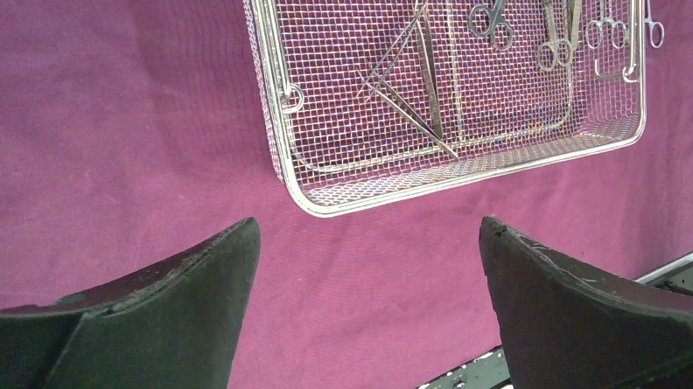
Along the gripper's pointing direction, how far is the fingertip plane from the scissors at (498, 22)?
0.253 m.
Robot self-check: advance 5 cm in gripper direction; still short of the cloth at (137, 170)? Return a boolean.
True
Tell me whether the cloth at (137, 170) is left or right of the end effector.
Left.
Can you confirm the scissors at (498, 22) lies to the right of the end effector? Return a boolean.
True
